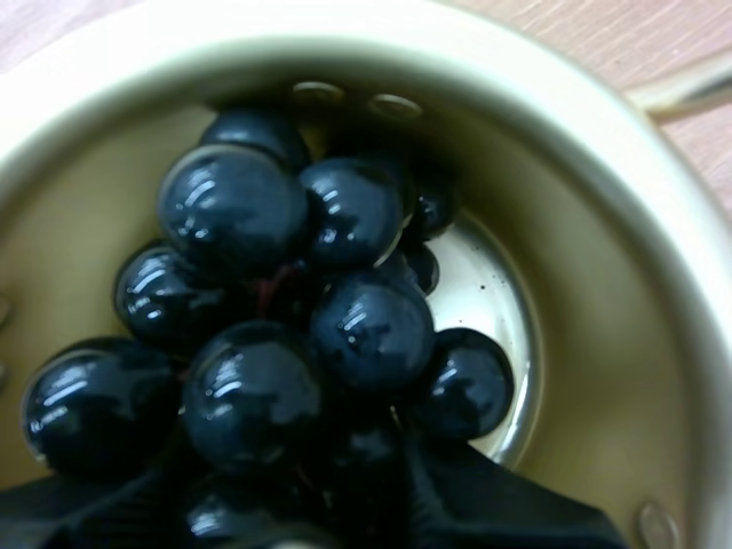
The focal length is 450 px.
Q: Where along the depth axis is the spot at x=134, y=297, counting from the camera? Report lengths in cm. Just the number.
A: 8.2
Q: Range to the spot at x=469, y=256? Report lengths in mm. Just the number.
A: 137
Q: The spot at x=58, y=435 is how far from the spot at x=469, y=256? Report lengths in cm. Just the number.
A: 11.0
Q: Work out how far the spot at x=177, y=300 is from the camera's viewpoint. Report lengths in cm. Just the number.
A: 8.2
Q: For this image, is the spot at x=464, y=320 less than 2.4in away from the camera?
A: Nope
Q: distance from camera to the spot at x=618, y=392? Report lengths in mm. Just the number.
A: 98
